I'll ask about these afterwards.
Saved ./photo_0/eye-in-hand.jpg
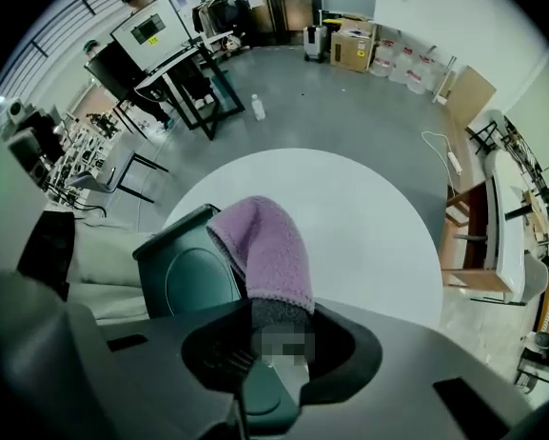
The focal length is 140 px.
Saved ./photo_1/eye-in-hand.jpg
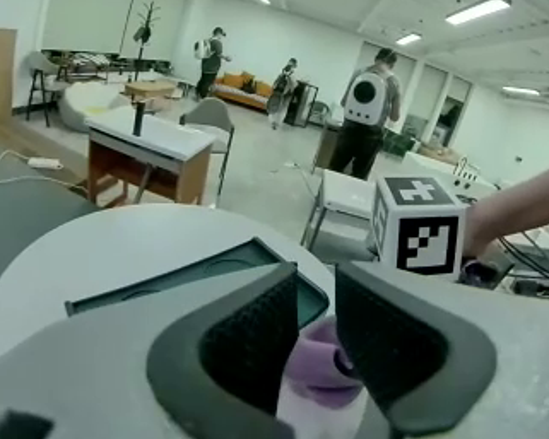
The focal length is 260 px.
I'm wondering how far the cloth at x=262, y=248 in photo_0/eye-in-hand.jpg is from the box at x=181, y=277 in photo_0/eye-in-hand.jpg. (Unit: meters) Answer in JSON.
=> {"value_m": 0.102}
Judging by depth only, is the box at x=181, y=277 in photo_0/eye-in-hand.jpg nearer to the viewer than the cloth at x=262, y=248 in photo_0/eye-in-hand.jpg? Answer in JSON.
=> {"value": false}
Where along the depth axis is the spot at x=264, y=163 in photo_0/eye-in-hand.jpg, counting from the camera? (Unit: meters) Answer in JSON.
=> {"value_m": 0.233}
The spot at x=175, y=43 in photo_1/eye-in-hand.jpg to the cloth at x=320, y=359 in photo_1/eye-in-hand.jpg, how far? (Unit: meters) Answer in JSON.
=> {"value_m": 5.900}
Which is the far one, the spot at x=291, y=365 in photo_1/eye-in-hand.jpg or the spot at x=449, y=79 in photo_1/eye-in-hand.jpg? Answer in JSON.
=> {"value": "spot at x=449, y=79 in photo_1/eye-in-hand.jpg"}
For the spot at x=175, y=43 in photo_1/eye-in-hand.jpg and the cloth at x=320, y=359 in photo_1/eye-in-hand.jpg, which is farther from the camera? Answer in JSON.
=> {"value": "spot at x=175, y=43 in photo_1/eye-in-hand.jpg"}
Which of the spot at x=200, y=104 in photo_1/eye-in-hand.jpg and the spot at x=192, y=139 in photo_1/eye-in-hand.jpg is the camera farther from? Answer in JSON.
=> {"value": "spot at x=200, y=104 in photo_1/eye-in-hand.jpg"}
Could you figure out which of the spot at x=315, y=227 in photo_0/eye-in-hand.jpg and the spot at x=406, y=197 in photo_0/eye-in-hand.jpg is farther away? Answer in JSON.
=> {"value": "spot at x=406, y=197 in photo_0/eye-in-hand.jpg"}
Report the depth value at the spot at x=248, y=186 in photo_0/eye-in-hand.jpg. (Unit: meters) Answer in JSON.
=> {"value_m": 0.229}
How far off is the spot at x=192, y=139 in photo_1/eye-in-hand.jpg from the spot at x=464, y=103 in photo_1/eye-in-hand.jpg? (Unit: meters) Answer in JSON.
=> {"value_m": 5.069}
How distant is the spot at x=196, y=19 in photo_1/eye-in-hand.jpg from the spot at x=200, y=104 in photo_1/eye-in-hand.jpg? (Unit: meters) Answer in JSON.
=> {"value_m": 3.236}
